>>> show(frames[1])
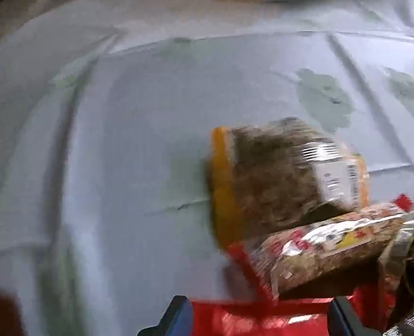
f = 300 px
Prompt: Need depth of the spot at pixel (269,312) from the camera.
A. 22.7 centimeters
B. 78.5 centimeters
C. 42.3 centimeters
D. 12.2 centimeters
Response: D.

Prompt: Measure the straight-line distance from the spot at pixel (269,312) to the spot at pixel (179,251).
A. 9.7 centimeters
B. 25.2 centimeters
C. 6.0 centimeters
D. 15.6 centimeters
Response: C.

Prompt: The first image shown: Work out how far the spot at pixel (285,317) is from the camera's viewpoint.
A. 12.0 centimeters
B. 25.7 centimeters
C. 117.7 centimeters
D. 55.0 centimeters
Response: A.

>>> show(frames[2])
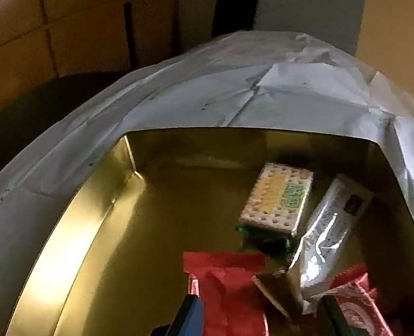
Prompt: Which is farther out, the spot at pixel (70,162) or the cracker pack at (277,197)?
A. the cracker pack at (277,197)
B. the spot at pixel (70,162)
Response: B.

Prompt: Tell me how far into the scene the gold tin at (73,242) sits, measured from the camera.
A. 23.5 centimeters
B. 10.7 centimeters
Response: A.

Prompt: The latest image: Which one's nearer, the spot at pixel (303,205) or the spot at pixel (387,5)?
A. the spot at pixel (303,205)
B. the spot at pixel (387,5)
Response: A.

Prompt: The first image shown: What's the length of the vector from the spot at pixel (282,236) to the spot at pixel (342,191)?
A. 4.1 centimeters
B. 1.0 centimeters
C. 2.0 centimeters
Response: A.

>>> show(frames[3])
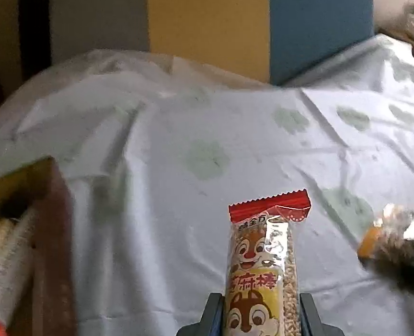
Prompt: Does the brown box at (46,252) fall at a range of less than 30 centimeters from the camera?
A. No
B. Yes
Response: B.

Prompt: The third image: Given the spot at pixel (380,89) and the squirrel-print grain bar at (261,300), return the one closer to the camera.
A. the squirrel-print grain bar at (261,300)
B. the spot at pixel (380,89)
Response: A.

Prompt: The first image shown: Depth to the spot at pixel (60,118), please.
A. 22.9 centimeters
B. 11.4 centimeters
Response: A.

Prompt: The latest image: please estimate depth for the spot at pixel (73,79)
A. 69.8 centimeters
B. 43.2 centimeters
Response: A.

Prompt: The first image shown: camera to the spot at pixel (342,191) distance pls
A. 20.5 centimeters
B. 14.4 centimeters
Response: B.

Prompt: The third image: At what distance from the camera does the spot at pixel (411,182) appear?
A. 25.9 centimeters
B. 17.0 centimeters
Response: A.

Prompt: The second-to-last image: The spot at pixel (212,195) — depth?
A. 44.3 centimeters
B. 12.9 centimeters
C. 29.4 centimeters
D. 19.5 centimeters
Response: C.

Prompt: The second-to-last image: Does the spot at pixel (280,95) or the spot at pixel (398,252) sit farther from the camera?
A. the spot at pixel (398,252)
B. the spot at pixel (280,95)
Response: B.

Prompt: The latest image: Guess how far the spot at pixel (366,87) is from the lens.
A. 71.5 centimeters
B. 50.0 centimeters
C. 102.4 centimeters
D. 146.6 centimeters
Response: A.

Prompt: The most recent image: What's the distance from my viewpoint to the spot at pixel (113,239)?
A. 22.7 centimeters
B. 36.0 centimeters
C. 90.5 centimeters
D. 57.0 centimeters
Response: A.

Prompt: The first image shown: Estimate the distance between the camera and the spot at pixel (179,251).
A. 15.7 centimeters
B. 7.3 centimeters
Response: A.

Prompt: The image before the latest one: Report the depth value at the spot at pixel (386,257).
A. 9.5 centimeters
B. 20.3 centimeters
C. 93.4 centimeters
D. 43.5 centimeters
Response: B.

